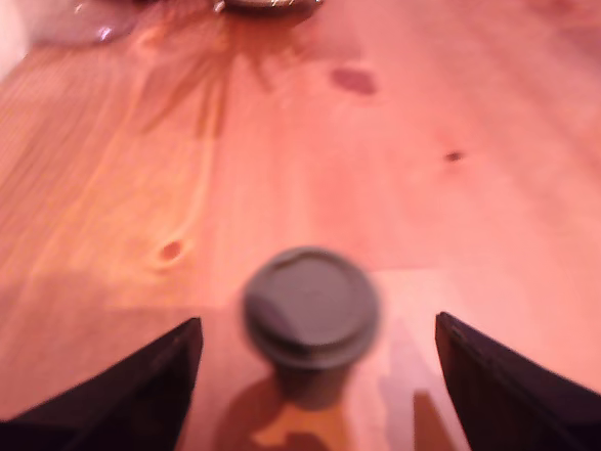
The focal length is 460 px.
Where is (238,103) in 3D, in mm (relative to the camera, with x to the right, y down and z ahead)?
(-36, -70, 267)

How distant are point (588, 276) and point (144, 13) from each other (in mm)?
359

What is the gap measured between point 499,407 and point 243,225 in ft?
0.41

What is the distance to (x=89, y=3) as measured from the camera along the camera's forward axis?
14.27 inches

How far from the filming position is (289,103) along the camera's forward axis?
266mm

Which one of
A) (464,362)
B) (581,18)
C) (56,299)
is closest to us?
(464,362)

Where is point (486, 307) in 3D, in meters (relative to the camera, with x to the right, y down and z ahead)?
(0.064, 0.028, 0.160)

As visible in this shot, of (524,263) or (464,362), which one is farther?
(524,263)

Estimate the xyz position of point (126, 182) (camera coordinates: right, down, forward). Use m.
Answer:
(-0.081, -0.020, 0.214)

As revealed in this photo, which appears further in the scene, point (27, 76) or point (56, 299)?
point (27, 76)

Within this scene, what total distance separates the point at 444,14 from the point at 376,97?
5.74 inches

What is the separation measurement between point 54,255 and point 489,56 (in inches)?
11.05

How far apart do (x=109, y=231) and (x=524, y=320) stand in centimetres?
16.0

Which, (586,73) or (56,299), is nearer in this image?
(56,299)

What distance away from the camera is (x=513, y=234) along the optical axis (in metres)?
0.18

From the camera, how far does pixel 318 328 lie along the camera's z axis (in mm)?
105

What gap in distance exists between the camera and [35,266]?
0.18m

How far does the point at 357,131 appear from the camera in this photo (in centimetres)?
24.3

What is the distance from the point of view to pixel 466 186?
0.21 meters

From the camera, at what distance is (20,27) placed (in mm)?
321

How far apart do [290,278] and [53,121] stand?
205 millimetres

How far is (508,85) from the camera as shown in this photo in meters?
0.28

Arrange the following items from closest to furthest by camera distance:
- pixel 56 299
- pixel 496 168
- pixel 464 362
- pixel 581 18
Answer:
pixel 464 362 < pixel 56 299 < pixel 496 168 < pixel 581 18
